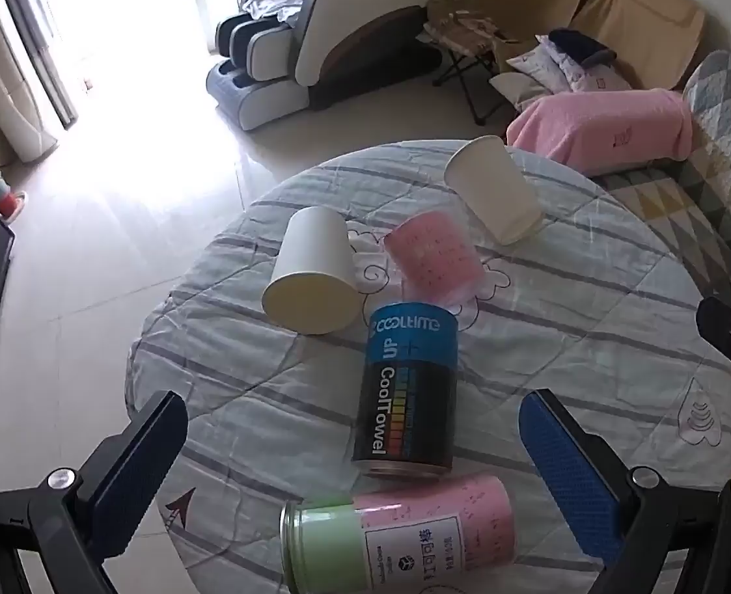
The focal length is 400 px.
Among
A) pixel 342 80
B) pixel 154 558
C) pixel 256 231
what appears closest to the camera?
pixel 256 231

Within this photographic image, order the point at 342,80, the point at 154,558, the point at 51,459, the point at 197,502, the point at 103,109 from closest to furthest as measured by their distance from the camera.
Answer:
the point at 197,502
the point at 154,558
the point at 51,459
the point at 342,80
the point at 103,109

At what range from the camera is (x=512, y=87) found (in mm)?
1169

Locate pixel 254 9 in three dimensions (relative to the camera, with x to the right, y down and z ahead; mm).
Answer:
(-520, -1364, 1495)

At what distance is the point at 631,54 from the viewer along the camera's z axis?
101.2 cm

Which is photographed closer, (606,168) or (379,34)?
(606,168)

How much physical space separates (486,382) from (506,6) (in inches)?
76.10

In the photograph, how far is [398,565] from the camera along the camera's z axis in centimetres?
17.9

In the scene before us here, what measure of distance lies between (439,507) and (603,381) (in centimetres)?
18.9

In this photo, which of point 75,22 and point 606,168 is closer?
point 606,168

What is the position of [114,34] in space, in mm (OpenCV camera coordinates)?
(-1763, -1843, 1961)

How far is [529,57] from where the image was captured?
1.16 metres

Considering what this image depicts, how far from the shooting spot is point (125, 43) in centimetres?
205.6

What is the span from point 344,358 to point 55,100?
264.3cm

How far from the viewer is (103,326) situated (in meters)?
1.11

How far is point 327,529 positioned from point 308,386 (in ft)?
0.41

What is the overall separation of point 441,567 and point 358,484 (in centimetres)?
9.3

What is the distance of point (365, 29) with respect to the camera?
1.43m

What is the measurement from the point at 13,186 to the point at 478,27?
260.6 centimetres

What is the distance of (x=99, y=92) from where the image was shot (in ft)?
6.69

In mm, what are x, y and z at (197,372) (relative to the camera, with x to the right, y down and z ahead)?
(-136, 63, 303)

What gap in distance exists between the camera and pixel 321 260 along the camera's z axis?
281 mm

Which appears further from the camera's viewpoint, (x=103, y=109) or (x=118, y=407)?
(x=103, y=109)
